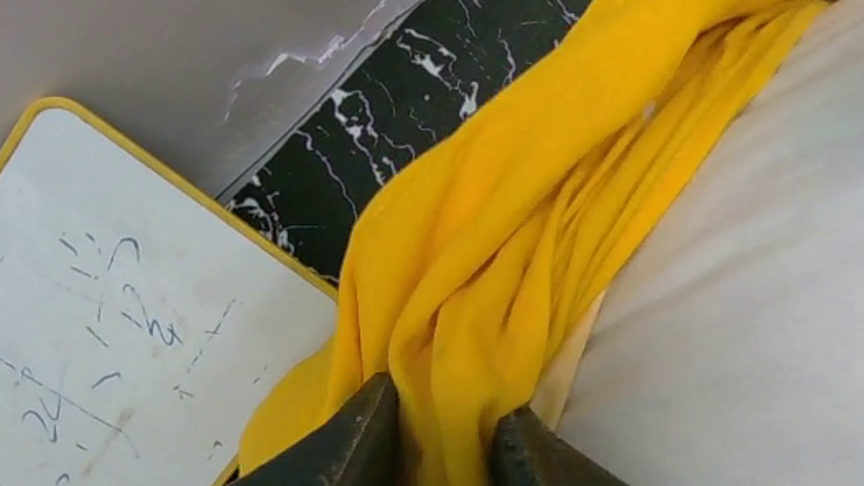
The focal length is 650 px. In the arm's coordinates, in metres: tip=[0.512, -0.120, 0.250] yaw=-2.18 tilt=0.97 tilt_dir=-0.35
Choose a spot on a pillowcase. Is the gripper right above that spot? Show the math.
Pillowcase: at (476, 292)
Spot straight below the gripper: (439, 392)
Offset right in the image ≈ 0.010 m
Offset up in the image ≈ 0.022 m
Image right, in the arm's axes = (cos(yaw), sin(yaw)) = (cos(-2.18), sin(-2.18)) = (-0.572, -0.820)
Image up, in the arm's axes = (-sin(yaw), cos(yaw)) = (0.820, -0.572)
Move = offset right × image right + offset up × image up = 0.010 × (-0.572, -0.820) + 0.022 × (0.820, -0.572) = (0.012, -0.021) m
New position = tip + move = (0.512, -0.120) + (0.012, -0.021) = (0.524, -0.141) m
Distance to move = √(0.012² + (-0.021)²) = 0.024 m
Lined up (within 0.02 m)? 0.024 ≥ 0.02, so no
